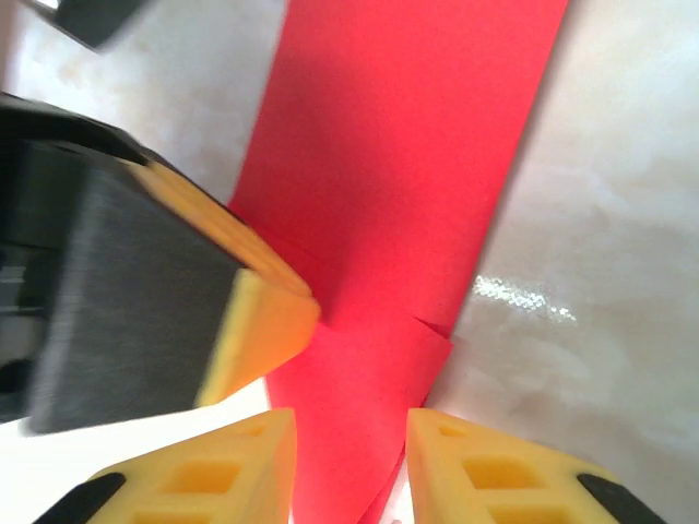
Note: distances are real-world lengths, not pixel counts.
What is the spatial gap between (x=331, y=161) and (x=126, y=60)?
0.14m

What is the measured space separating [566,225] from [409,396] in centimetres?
6.0

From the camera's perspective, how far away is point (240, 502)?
0.06 m

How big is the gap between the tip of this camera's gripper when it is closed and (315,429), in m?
0.04

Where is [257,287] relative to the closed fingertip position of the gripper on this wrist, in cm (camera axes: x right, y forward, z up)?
(-2.1, 0.2, 3.1)

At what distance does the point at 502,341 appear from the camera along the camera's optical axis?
0.11 meters

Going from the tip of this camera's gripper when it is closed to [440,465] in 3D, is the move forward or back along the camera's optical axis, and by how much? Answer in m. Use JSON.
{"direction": "back", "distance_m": 0.028}

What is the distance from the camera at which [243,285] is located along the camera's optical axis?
3.66 inches

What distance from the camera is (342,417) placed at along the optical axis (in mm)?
129

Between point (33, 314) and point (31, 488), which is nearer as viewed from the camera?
point (33, 314)

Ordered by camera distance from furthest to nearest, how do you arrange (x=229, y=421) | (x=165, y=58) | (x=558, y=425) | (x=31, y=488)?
(x=31, y=488) → (x=165, y=58) → (x=229, y=421) → (x=558, y=425)

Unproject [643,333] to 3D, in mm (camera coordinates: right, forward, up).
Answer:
(64, 92, -14)

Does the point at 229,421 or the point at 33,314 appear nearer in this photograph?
the point at 33,314

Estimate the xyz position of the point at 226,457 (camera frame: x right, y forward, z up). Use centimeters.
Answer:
(-2.0, 7.0, -3.1)

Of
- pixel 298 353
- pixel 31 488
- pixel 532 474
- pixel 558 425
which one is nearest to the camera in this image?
pixel 532 474

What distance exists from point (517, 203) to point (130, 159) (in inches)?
3.84

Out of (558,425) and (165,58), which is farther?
(165,58)

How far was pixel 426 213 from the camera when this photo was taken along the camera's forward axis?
0.388 feet

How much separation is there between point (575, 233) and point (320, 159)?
7.8 cm

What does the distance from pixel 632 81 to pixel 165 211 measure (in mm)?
104

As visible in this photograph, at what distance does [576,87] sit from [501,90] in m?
0.02

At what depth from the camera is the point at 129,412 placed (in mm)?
87

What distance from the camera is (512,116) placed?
0.11 m

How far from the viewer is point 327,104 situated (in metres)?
0.14

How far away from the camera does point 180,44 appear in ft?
0.59

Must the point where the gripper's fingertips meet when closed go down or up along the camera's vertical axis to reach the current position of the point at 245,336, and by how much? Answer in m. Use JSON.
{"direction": "up", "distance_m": 0.019}

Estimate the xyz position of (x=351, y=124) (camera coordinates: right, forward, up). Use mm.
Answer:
(0, 132, 44)
